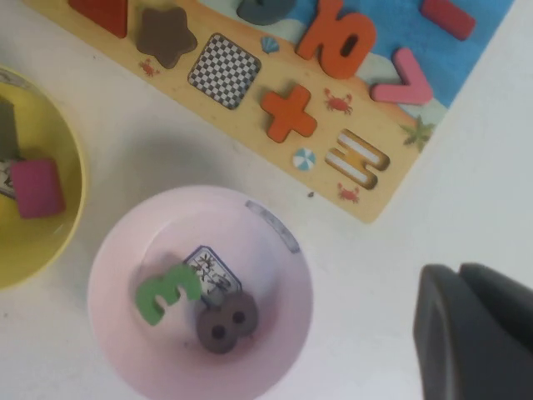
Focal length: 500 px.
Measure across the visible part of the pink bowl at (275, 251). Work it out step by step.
Real size ≈ 12.3 cm
Edges: (88, 292), (311, 292)
Apparent size = 311 - 88 = 223 px
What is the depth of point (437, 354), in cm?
10.0
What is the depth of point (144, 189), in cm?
32.0
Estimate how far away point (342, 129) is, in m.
0.315
